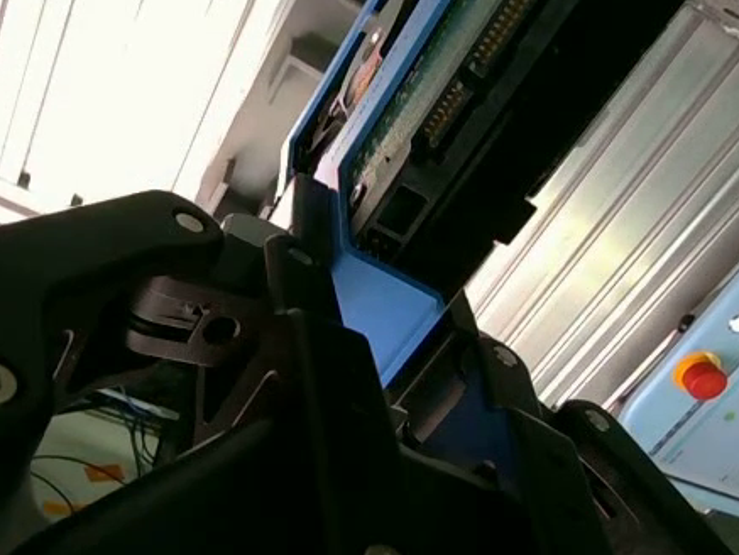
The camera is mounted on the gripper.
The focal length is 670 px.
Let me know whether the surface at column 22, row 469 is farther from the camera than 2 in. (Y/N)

Y

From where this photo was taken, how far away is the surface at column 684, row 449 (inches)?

The depth is 23 in.

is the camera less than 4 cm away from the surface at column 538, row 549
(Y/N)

N

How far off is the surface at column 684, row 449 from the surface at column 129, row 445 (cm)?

Just about 123 cm.

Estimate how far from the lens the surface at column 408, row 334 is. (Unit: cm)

The camera is 14 cm from the surface at column 408, row 334.

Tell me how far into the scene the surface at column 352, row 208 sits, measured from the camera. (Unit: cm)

The surface at column 352, row 208 sits about 14 cm away.

